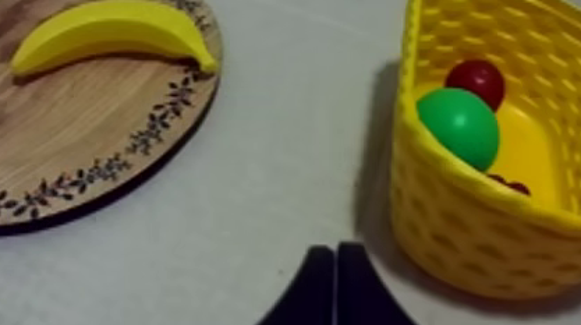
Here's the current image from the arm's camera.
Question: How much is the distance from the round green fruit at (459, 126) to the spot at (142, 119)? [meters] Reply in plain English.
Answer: The distance is about 0.198 m.

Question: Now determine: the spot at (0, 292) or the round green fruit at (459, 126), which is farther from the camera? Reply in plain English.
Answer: The round green fruit at (459, 126) is further away.

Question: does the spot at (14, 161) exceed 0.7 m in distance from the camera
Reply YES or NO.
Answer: NO

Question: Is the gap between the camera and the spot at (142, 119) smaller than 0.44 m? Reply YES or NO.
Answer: YES

